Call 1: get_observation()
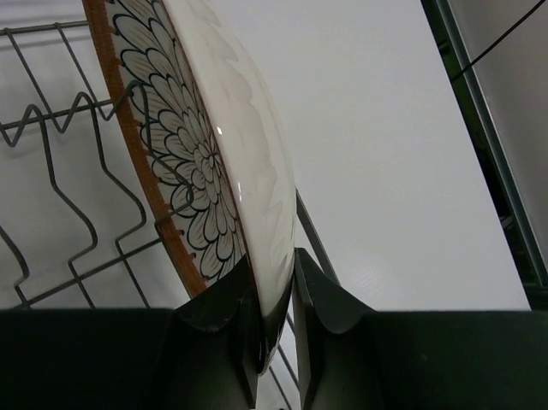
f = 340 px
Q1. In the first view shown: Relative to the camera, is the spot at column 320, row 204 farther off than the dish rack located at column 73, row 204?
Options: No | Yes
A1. Yes

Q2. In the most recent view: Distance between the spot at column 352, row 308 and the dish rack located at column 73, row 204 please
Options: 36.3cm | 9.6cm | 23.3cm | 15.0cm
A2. 23.3cm

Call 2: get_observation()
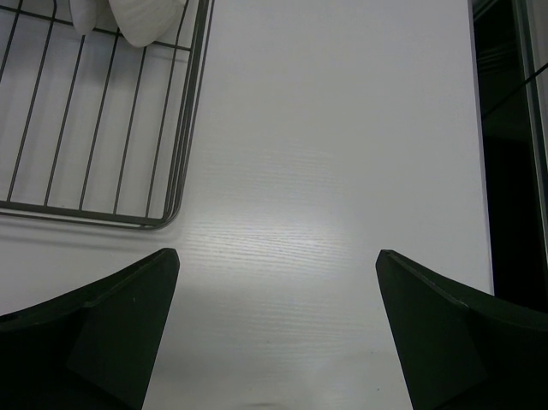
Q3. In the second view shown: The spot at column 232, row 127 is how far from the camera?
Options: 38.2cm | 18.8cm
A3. 38.2cm

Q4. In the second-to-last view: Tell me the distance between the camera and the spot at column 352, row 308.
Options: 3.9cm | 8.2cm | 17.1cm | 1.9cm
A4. 8.2cm

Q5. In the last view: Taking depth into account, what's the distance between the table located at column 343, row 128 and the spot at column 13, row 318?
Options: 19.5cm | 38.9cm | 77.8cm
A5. 38.9cm

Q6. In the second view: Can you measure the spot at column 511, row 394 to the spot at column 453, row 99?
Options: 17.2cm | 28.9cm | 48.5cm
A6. 48.5cm

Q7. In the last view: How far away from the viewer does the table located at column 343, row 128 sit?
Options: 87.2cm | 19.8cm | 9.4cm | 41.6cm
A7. 41.6cm

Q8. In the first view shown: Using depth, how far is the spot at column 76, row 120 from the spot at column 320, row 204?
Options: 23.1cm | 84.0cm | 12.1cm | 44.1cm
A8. 23.1cm

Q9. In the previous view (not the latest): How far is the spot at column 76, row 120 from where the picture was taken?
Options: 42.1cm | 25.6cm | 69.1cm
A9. 25.6cm

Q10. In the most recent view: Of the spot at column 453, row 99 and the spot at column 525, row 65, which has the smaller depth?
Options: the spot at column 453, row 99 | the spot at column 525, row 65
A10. the spot at column 453, row 99

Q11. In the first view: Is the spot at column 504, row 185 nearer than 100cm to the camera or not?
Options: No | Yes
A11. Yes

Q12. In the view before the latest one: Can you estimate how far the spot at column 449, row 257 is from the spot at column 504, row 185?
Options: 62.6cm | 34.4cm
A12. 34.4cm

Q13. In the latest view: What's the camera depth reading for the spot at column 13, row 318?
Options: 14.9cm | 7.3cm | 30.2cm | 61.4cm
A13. 7.3cm

